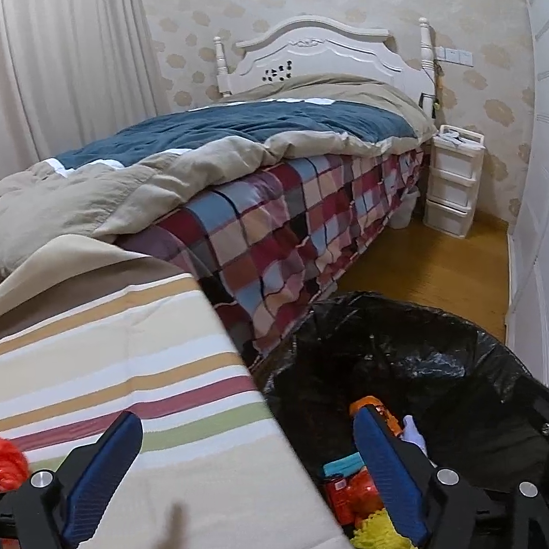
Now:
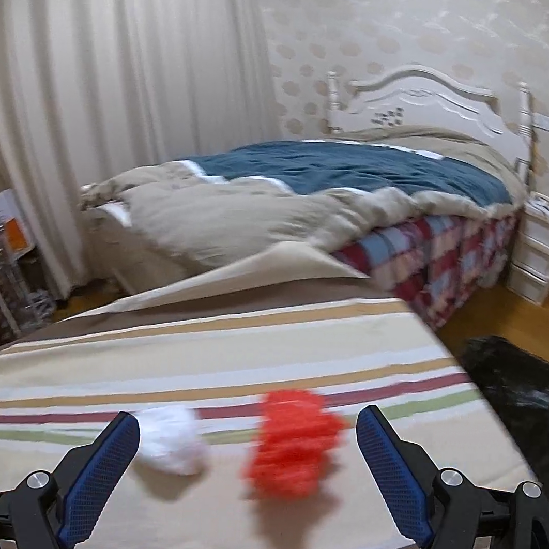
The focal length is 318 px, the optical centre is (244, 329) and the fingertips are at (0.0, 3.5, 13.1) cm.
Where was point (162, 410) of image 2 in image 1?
out of view
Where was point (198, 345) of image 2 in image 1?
out of view
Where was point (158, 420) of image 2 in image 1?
out of view
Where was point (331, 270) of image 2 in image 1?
[100, 259]
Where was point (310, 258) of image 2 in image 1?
[73, 250]
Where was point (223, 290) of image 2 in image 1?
[3, 309]
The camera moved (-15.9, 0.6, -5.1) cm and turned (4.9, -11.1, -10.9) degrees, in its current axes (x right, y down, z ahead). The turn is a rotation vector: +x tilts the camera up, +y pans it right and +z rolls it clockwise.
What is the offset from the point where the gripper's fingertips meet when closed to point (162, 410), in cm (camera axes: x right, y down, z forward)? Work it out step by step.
In image 1: out of view, so can't triangulate
Depth by eye ≈ 20.2 cm
Right of the camera ≈ -5.4 cm
Down from the camera ≈ 5.3 cm
Offset = (right, down, depth) − fingertips = (-5.4, 5.3, 20.2) − (0.0, 3.5, 13.1) = (-5.4, 1.8, 7.1) cm
If I closed now, would that point be between the fingertips? no
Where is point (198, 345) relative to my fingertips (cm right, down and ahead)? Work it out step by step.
In image 1: out of view, so can't triangulate
Depth by eye ≈ 29.7 cm
Right of the camera = (x − centre x) × depth ÷ focal length = (198 − 244) × 29.7 ÷ 318 = -4.3 cm
Down from the camera = (y − centre y) × depth ÷ focal length = (345 − 329) × 29.7 ÷ 318 = 1.5 cm
Offset = (right, down, depth) − fingertips = (-4.3, 1.5, 29.7) − (0.0, 3.5, 13.1) = (-4.3, -2.0, 16.6) cm
If I closed now, would that point be between the fingertips? no
